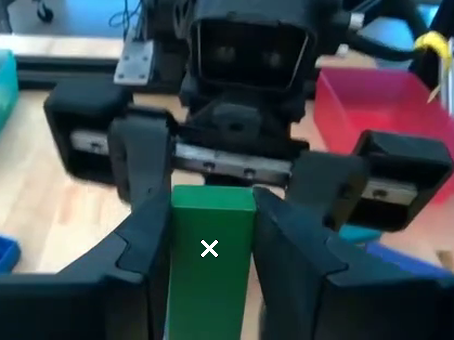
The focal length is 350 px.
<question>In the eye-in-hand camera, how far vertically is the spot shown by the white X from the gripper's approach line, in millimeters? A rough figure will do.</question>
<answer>Down 5 mm.</answer>
